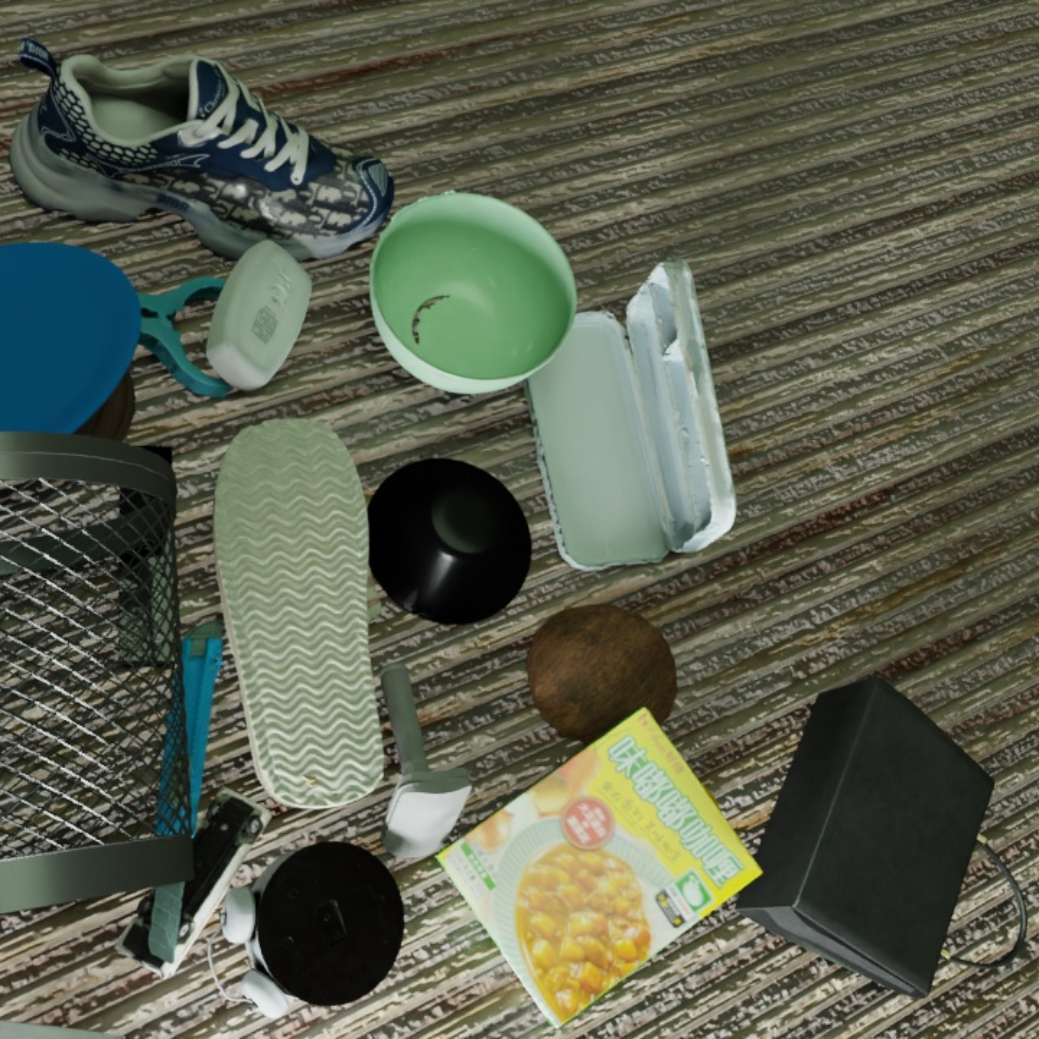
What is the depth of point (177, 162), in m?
0.86
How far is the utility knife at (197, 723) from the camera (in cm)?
80.5
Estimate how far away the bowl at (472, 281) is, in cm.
95.5
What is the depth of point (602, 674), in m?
0.91
